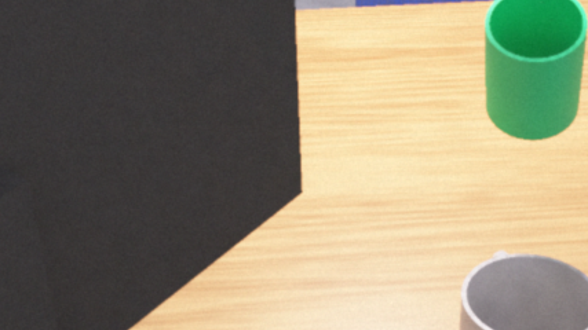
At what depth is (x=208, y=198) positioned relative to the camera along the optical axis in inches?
26.75

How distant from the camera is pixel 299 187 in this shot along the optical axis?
30.07 inches

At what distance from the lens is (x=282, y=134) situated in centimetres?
72.4

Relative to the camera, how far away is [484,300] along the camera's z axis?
746mm
